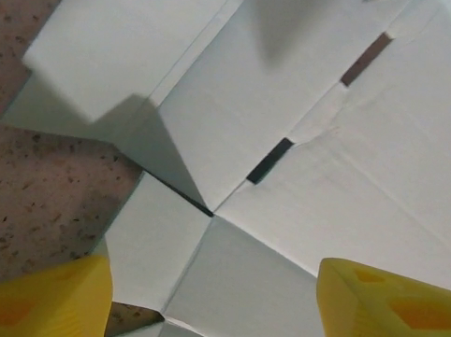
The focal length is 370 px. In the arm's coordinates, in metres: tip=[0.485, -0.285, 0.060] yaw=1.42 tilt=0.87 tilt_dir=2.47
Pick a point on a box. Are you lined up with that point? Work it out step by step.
Box: pixel (297, 152)
Going straight down, the gripper lands at: (152, 264)
Error right in the image: about 0.039 m
Error up in the image: about 0.039 m
Image right, in the arm's axes = (cos(yaw), sin(yaw)) = (cos(1.42), sin(1.42)) = (0.150, 0.989)
Image up, in the arm's axes = (-sin(yaw), cos(yaw)) = (-0.989, 0.150)
Move = error right * image right + error up * image up = 0.039 * (0.150, 0.989) + 0.039 * (-0.989, 0.150) = (-0.033, 0.044) m
Goal = tip + move = (0.485, -0.285) + (-0.033, 0.044) = (0.452, -0.241) m
Length of the move = sqrt((-0.033)^2 + 0.044^2) = 0.055 m
Lined up (within 0.02 m)? 0.055 >= 0.02, so no
